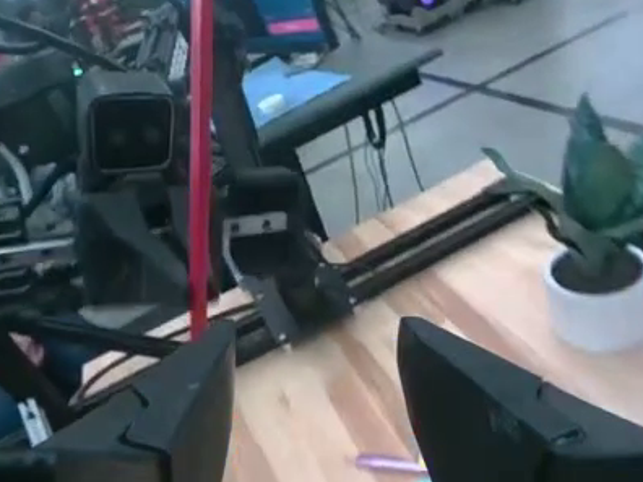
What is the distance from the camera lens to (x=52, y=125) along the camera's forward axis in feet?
0.986

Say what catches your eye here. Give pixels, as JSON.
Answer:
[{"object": "red pencil", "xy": [197, 145]}]

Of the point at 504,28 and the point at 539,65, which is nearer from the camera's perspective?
the point at 539,65

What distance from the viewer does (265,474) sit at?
21.83 inches

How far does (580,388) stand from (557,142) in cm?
239.4

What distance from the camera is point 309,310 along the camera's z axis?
0.709 m

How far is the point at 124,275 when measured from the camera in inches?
9.64

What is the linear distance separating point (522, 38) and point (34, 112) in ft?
13.975

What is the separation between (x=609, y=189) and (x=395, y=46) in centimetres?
81.1

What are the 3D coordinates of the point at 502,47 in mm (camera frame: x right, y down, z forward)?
(1289, -1388, 3942)

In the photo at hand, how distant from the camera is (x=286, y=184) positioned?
0.307 m

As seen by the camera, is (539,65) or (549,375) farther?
(539,65)

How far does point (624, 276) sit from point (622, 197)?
10.0 centimetres

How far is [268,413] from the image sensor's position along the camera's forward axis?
0.625m

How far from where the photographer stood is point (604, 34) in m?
3.537

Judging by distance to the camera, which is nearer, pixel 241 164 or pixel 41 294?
pixel 41 294

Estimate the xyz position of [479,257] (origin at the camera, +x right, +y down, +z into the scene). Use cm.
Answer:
(21.3, 2.2, 74.4)

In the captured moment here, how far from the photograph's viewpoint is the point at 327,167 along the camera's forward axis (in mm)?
2957
